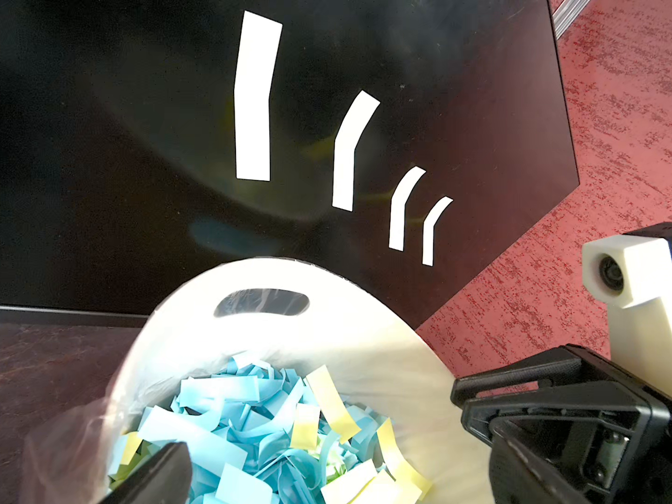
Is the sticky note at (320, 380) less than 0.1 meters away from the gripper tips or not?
no
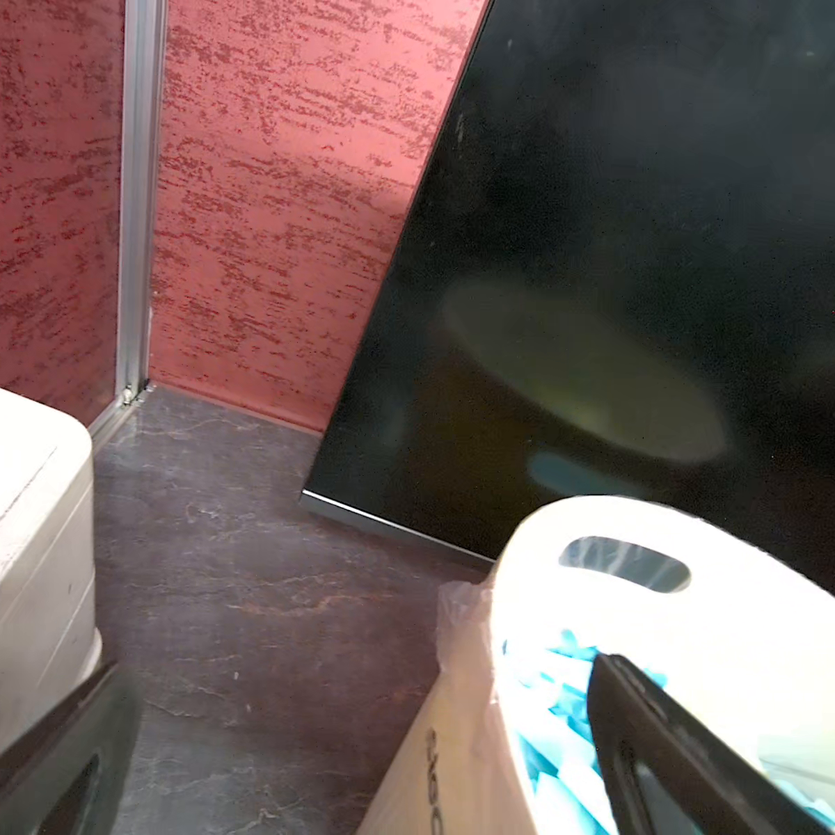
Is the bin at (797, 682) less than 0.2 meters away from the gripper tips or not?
no
